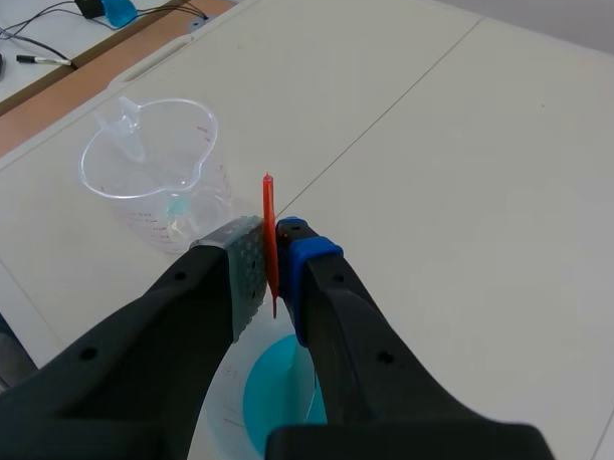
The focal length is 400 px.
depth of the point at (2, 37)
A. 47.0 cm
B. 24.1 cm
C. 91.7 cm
C
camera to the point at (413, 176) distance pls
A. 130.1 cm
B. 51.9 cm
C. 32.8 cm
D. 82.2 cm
C
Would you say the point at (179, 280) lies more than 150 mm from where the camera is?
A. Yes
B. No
B
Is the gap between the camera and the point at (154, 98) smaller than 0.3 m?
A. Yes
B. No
B
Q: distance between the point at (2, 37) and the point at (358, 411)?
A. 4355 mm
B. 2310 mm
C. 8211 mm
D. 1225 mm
D
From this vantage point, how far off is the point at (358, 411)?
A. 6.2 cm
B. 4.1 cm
A
